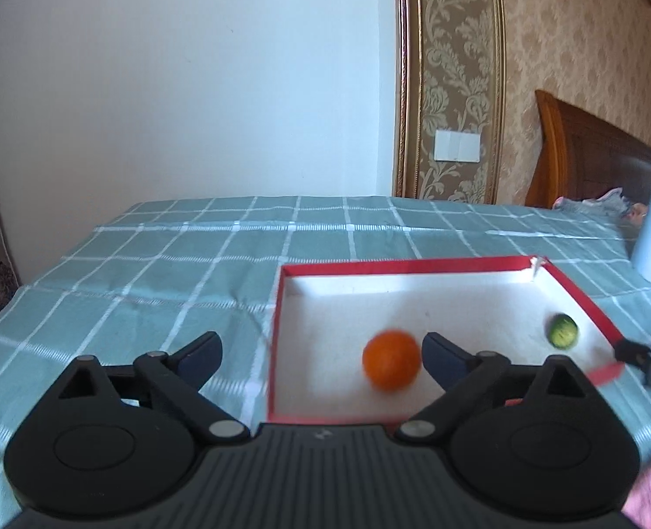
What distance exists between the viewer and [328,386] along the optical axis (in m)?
0.226

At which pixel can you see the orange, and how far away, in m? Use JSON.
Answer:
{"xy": [391, 361], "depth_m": 0.204}

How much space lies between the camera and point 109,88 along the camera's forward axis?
0.611 meters

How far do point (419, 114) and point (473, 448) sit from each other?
874 millimetres

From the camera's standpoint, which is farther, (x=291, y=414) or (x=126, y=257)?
(x=126, y=257)

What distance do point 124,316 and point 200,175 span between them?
59.5cm

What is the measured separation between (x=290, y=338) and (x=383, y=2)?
0.897 m

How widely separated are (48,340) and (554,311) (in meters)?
0.544

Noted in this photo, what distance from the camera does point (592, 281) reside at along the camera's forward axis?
35.6 centimetres

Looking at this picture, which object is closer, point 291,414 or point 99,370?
point 99,370

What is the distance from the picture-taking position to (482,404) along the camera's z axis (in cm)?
7.2

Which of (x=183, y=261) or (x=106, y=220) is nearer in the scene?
(x=183, y=261)

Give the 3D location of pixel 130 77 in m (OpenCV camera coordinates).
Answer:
(-0.497, -0.474, 0.619)

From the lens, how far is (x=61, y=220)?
0.708m

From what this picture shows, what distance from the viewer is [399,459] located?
5.2 cm

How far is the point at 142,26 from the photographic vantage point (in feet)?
1.845

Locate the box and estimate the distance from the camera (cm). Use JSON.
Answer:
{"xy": [401, 266], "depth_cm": 33.7}

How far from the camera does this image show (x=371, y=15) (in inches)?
27.67

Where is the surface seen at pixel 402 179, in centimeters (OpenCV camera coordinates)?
(21.0, -23.0, 84.7)
